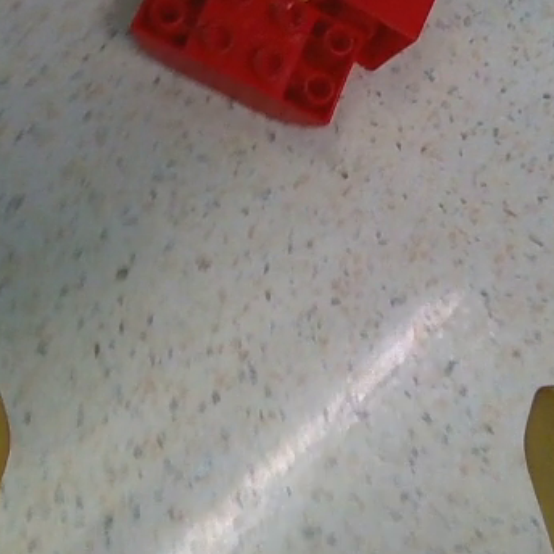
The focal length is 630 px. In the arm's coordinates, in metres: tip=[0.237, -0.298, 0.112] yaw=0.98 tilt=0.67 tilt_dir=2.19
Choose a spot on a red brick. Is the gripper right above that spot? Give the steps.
Red brick: pixel (247, 33)
Going straight down, the gripper lands at: (179, 350)
Error right in the image ≈ 0.016 m
Error up in the image ≈ 0.091 m
Image right, in the arm's axes = (cos(yaw), sin(yaw)) = (cos(0.98), sin(0.98)) = (0.557, 0.830)
Image up, in the arm's axes = (-sin(yaw), cos(yaw)) = (-0.830, 0.557)
Move = error right × image right + error up × image up = 0.016 × (0.557, 0.830) + 0.091 × (-0.830, 0.557) = (-0.067, 0.064) m
Goal = tip + move = (0.237, -0.298) + (-0.067, 0.064) = (0.170, -0.234) m
Length of the move = √((-0.067)² + 0.064²) = 0.093 m
Lined up (within 0.02 m)? 0.093 ≥ 0.02, so no
